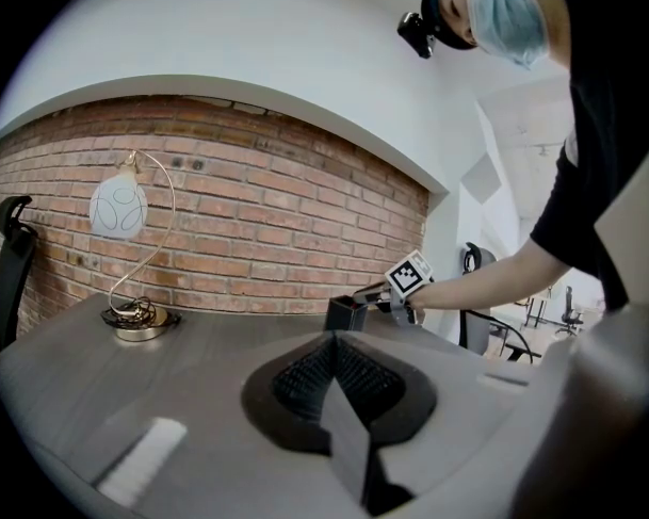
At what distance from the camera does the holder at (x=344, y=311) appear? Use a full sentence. From the lens, the holder at (x=344, y=311) is about 16.4 inches away.
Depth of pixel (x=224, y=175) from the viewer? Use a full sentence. The camera's distance to pixel (x=224, y=175) comes out to 16.0 inches.
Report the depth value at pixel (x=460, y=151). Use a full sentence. Pixel (x=460, y=151) sits 23.2 inches from the camera.
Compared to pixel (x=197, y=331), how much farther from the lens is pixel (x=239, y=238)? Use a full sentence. From the viewpoint, pixel (x=239, y=238) is farther than pixel (x=197, y=331) by approximately 4.9 inches.
